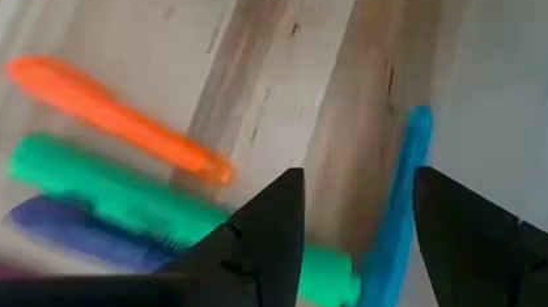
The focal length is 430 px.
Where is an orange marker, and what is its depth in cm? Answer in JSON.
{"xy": [111, 114], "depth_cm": 14.7}
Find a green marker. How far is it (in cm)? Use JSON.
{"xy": [165, 212], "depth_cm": 13.7}
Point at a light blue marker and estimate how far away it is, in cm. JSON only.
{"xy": [391, 218], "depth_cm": 15.0}
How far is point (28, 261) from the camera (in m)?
0.14
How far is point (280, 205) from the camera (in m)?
0.08
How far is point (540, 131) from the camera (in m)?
0.17
